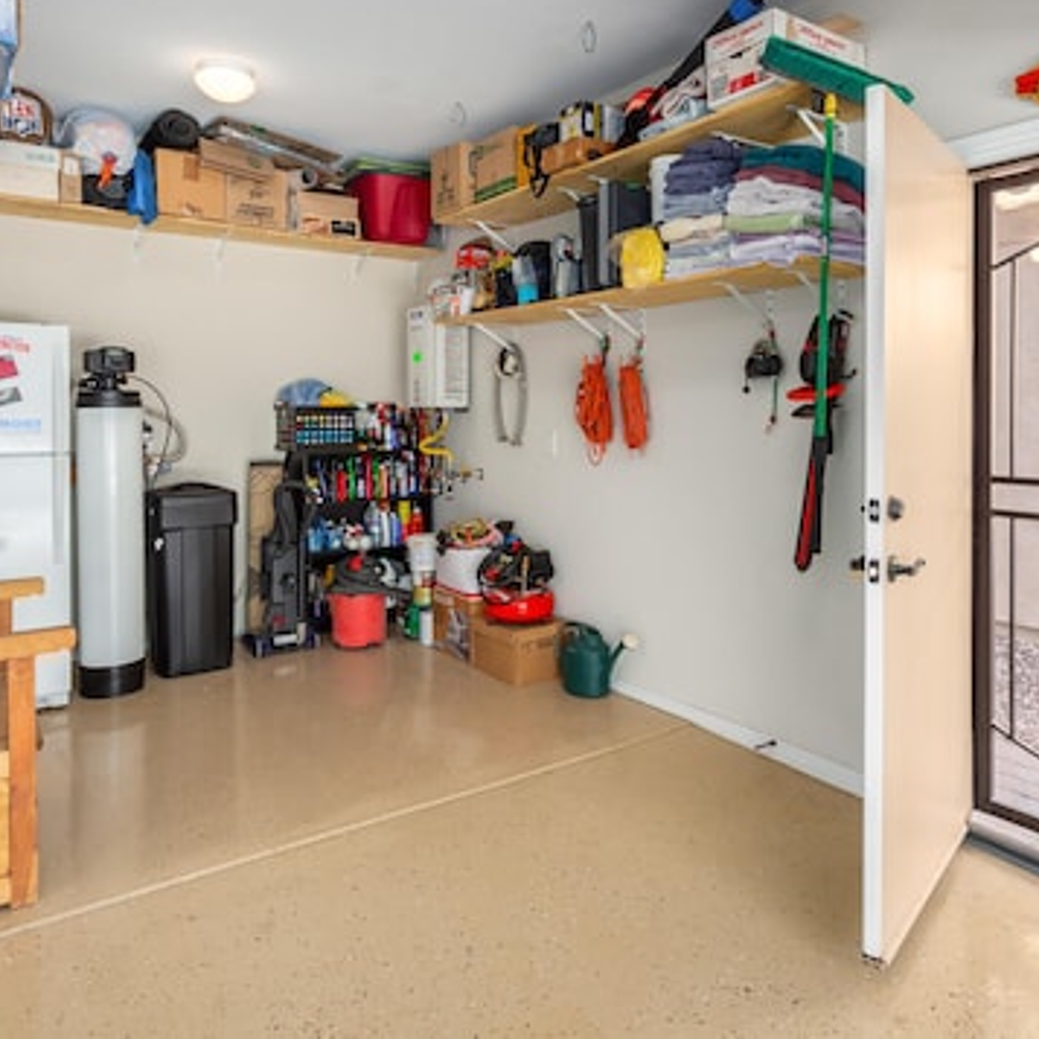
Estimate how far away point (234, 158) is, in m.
4.270
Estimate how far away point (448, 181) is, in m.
4.199
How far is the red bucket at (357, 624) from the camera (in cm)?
468.4
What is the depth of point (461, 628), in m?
4.512
